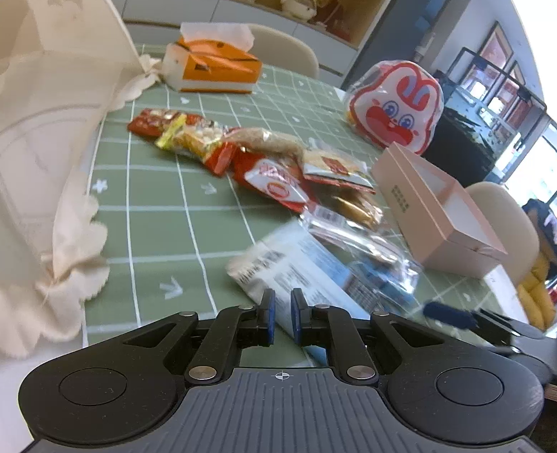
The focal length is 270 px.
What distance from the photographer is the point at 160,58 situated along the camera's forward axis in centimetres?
39.3

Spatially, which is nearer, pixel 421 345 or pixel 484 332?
pixel 421 345

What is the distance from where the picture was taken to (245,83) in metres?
0.428

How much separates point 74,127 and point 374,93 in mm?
530

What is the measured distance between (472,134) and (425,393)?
2.420 m

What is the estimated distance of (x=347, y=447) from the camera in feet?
0.116

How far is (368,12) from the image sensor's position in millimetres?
1127

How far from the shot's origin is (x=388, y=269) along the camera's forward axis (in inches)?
9.21

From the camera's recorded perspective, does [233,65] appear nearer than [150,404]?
No

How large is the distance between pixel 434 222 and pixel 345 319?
257mm

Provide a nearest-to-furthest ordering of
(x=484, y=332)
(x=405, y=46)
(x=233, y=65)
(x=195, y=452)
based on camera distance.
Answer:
1. (x=195, y=452)
2. (x=484, y=332)
3. (x=233, y=65)
4. (x=405, y=46)

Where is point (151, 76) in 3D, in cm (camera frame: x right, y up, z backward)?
(-20.3, 24.0, -34.7)

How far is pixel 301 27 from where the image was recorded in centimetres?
109.1

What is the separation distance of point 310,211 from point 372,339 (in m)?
0.175

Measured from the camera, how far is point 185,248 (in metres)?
0.188

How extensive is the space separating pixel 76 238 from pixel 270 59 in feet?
2.871

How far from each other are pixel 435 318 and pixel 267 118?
1.197ft

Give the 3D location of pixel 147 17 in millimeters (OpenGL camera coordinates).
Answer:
(-579, 927, -811)

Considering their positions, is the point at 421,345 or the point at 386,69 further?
the point at 386,69

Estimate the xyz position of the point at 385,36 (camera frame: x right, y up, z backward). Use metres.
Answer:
(1.186, 2.122, -2.264)

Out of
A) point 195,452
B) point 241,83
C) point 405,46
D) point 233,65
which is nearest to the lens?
point 195,452

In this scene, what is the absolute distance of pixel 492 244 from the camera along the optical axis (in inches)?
13.93

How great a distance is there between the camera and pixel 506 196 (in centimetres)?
67.4
